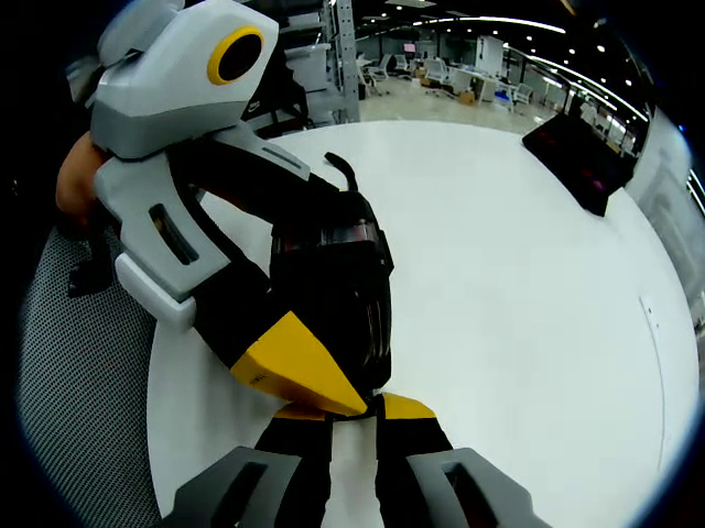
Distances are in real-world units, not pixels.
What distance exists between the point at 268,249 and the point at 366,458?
0.593 ft

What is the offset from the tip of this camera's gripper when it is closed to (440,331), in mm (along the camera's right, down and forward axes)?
(54, -27, 22)

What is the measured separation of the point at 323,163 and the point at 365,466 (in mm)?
320

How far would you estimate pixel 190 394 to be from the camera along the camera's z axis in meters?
0.127

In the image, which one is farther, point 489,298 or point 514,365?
point 489,298

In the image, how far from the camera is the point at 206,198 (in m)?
0.265

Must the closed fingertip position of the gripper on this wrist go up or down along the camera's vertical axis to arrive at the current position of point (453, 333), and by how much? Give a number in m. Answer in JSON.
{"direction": "up", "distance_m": 0.025}

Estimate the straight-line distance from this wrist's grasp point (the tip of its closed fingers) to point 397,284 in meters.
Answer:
0.078

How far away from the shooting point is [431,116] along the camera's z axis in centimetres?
216.9

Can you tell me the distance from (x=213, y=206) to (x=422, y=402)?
30.7 cm

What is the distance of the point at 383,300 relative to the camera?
0.288ft

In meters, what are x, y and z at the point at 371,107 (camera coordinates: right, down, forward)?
(0.222, -2.225, 2.400)

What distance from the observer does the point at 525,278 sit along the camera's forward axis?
0.165 metres

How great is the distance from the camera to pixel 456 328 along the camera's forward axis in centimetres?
14.7

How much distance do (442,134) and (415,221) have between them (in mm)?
255

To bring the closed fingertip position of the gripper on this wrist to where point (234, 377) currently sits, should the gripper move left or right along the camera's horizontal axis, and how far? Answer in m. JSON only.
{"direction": "left", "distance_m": 0.088}

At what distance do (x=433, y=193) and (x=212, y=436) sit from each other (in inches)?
11.64

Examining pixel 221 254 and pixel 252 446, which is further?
pixel 252 446

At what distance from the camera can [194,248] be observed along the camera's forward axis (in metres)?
0.064

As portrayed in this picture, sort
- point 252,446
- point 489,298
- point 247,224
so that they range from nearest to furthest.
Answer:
point 252,446 < point 489,298 < point 247,224

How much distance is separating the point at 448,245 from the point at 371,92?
404.6 cm

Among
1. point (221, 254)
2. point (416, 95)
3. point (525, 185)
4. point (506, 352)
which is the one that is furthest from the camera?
point (416, 95)

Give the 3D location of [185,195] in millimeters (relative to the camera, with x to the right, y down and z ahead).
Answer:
(-69, -34, 72)

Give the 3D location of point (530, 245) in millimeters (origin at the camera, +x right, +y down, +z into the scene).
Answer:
(177, -34, 185)

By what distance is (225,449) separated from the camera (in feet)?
0.350

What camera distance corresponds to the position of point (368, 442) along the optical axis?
4.45 inches
